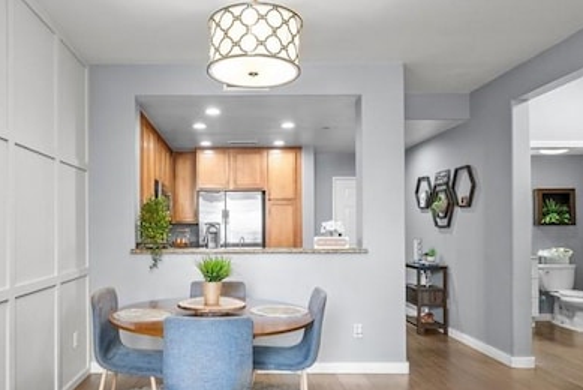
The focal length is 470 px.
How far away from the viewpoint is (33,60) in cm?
270

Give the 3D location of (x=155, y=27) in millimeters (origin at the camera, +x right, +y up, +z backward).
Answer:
(-962, 1167, -3187)

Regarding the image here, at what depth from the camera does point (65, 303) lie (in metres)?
3.16

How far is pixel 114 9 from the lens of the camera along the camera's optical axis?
9.44ft

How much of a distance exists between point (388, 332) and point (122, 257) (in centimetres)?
235

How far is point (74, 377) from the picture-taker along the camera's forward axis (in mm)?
3314

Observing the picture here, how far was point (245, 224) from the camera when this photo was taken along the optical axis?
6785mm

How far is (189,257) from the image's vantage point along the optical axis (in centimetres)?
388

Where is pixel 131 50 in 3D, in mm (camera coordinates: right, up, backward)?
(-1274, 1142, -3572)

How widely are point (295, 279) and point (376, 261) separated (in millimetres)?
703

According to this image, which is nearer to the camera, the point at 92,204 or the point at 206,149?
the point at 92,204

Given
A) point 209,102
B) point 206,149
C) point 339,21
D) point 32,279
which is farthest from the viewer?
point 206,149

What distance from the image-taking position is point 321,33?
3462 millimetres

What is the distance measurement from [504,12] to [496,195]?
6.37 ft

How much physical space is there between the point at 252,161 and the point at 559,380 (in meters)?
4.50

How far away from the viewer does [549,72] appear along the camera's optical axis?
399 centimetres

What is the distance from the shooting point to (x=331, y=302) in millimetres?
4012

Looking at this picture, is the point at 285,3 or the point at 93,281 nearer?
the point at 285,3

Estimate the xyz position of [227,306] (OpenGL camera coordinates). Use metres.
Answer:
(-0.39, -0.66, -2.68)

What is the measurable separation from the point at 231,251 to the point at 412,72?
91.7 inches

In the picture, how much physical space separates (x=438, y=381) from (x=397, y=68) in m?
2.61

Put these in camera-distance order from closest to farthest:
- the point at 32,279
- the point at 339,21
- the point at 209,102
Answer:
1. the point at 32,279
2. the point at 339,21
3. the point at 209,102

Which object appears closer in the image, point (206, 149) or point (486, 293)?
point (486, 293)
